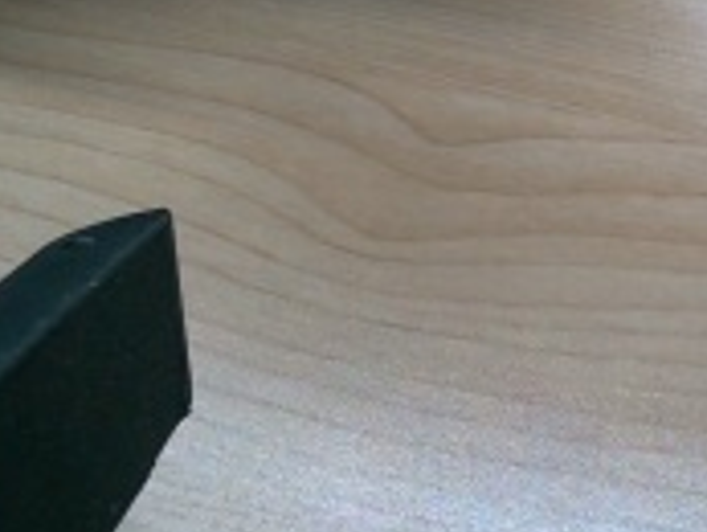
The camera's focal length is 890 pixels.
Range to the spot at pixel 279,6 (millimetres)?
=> 165 millimetres
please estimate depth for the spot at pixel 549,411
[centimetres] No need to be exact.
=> 11 centimetres
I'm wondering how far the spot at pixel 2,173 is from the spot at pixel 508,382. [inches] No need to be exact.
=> 3 inches
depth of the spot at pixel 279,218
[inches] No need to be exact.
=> 5 inches
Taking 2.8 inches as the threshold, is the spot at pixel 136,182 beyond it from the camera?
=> Yes
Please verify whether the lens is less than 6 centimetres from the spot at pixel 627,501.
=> No
